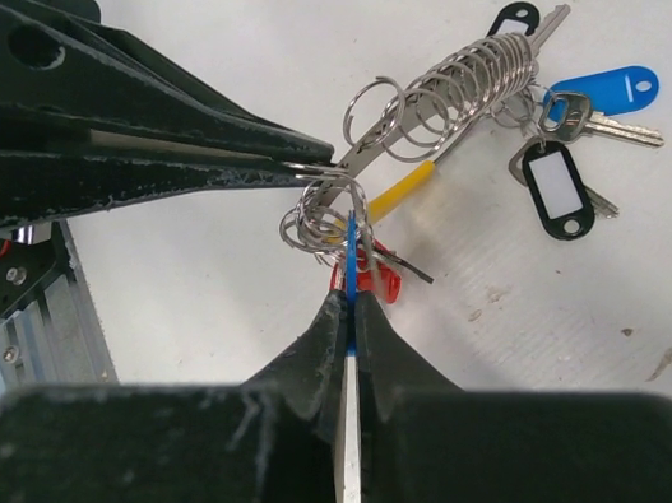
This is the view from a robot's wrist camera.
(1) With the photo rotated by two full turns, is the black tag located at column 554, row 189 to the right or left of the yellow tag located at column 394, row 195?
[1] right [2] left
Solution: 1
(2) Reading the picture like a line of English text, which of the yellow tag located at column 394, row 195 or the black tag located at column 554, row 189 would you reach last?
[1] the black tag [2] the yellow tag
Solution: 1
